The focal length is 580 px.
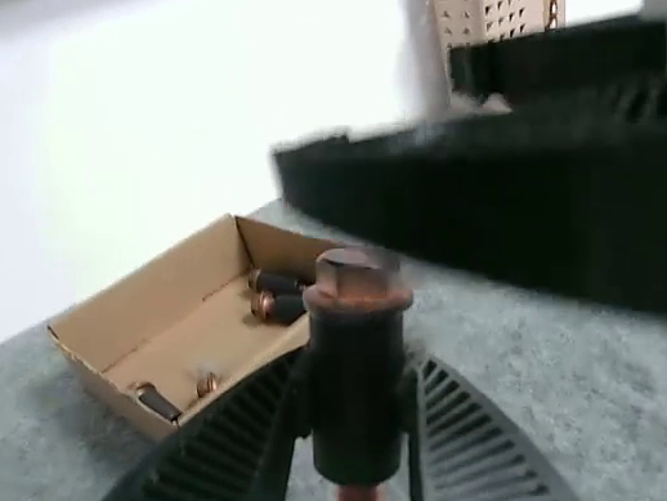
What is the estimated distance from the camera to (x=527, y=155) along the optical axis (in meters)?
0.062

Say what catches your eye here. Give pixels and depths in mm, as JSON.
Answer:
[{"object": "copper bolt", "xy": [357, 281], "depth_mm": 111}, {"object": "sleeve", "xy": [356, 378], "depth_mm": 114}]

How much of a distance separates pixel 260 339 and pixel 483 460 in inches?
12.07

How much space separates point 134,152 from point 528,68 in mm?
400

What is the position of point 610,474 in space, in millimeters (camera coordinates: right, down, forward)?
(121, 98, 249)

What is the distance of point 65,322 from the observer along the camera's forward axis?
14.28 inches

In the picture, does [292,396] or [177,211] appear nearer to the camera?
[292,396]

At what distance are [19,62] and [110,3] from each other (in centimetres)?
7.9

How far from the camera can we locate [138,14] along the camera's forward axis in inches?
17.92

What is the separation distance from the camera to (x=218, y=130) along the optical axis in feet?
1.705

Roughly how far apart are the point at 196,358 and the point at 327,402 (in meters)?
0.282

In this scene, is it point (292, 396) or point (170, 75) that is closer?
point (292, 396)

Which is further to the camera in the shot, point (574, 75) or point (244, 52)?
point (244, 52)

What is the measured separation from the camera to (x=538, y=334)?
0.332m

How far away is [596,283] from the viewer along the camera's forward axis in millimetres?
60

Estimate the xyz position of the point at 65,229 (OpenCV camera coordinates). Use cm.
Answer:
(-21.2, -1.6, 46.5)

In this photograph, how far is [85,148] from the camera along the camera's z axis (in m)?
0.458

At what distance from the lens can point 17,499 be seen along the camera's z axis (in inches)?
12.33
